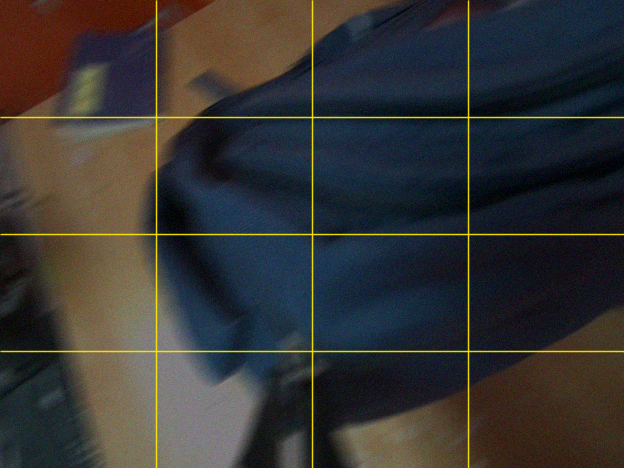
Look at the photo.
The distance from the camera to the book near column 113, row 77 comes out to 0.361 meters.
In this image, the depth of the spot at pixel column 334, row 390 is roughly 0.098 meters.
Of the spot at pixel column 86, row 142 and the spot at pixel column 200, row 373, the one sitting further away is the spot at pixel column 86, row 142.
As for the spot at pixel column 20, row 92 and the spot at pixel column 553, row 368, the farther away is the spot at pixel column 20, row 92.
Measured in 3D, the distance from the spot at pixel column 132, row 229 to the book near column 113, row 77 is 0.238 meters.
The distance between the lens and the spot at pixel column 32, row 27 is 0.350 meters.
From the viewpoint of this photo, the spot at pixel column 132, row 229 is 0.295 meters away.
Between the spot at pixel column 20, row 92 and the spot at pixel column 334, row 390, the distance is 0.631 meters.
